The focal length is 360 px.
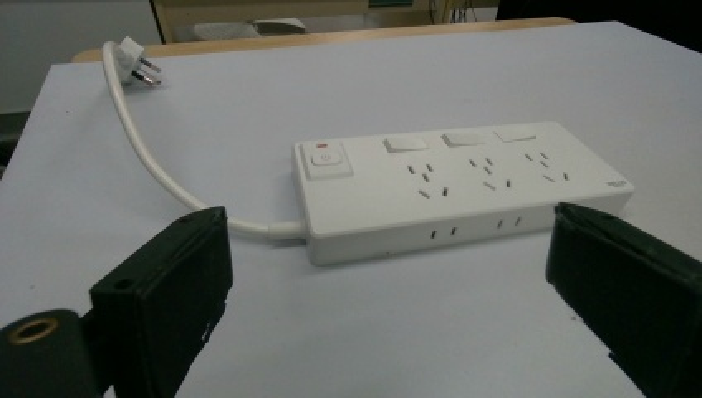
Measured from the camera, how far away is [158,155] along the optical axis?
26.4 centimetres

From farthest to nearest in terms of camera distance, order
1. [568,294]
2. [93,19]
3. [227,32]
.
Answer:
[227,32] → [93,19] → [568,294]

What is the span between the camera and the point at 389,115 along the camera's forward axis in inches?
12.82

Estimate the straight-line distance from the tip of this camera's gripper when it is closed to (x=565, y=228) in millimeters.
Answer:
50

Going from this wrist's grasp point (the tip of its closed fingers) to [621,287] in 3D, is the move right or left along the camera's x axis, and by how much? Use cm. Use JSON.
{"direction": "right", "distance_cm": 4.5}

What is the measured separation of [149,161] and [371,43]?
32.9cm

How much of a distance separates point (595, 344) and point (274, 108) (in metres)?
0.28

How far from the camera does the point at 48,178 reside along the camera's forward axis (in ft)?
0.78

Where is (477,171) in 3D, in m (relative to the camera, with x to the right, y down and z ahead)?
(0.082, -0.018, 0.233)

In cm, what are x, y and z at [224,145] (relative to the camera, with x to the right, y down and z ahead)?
(-9.8, -4.2, 27.8)

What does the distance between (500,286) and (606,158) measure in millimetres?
183

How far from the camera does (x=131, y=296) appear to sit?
0.06 meters

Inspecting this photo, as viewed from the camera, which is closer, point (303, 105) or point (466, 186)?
point (466, 186)

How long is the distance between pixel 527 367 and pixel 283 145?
21.5cm

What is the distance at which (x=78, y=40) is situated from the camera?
44.86 inches

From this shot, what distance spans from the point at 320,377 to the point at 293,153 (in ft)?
0.45

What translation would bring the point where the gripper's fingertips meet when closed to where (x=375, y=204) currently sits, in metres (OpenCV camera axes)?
(0.004, -0.004, 0.091)

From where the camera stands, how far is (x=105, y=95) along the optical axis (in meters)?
0.32

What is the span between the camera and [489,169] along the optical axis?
0.772ft

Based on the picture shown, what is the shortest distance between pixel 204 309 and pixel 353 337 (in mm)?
110

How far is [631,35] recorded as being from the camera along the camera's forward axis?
21.47 inches

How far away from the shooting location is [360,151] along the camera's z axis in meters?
0.24

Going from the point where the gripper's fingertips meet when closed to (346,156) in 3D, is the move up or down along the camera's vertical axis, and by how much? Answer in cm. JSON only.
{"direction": "up", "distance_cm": 3.5}

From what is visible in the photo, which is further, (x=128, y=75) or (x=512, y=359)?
(x=128, y=75)

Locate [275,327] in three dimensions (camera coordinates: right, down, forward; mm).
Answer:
(-37, 62, 174)

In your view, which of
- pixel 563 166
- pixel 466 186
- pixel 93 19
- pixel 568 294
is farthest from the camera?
pixel 93 19

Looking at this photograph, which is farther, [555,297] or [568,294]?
[555,297]
